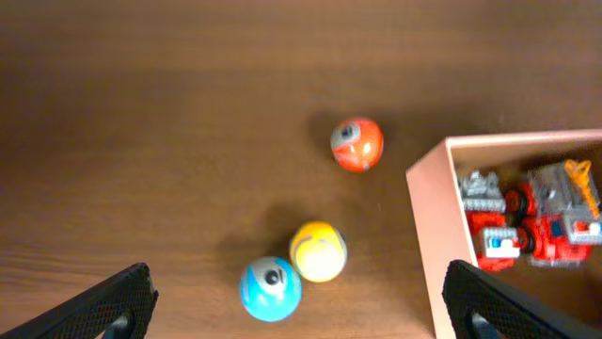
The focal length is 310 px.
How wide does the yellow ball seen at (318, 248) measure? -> 56 millimetres.
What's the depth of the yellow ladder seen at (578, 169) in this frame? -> 302 millimetres.
